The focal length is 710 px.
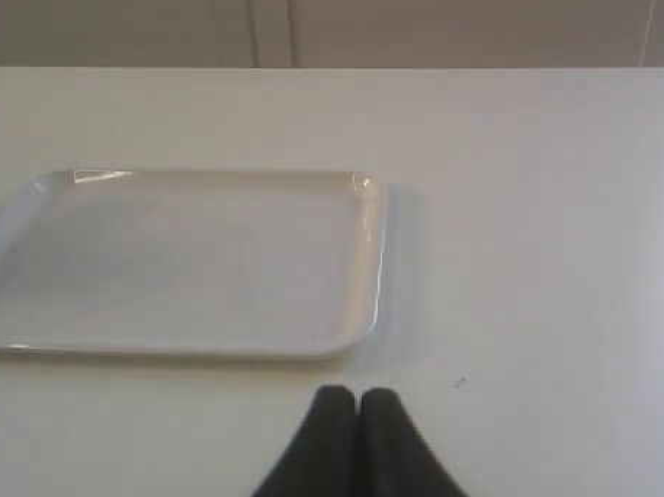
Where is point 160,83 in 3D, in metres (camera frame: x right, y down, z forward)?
(-0.179, -0.172, 0.756)

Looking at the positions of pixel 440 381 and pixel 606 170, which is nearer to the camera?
pixel 440 381

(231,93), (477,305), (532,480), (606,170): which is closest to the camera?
(532,480)

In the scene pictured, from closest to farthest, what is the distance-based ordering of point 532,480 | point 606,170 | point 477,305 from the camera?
point 532,480, point 477,305, point 606,170

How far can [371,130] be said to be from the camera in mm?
631

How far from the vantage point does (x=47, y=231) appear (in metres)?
0.519

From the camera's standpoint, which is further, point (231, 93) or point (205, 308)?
point (231, 93)

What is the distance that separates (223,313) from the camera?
43.0cm

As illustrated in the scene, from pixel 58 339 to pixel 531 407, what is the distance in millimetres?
266

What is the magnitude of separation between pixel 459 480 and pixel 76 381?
0.209 metres

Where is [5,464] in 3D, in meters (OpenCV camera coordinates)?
(-0.154, 0.102, 0.347)

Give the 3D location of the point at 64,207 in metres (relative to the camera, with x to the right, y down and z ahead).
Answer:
(-0.201, -0.031, 0.548)

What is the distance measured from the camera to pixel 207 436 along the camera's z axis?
1.156ft

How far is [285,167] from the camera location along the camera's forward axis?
58.0 centimetres

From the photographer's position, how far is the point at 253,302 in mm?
436

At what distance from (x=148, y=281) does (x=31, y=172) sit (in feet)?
0.680

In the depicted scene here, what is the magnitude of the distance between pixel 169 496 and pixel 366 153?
344 millimetres

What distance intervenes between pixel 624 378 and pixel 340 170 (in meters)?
0.270

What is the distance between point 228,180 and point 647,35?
22.35 inches

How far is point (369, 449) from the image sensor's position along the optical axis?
0.093 metres

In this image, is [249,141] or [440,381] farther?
[249,141]

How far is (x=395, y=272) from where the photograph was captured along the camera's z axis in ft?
1.490

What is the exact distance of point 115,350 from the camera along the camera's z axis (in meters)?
0.405
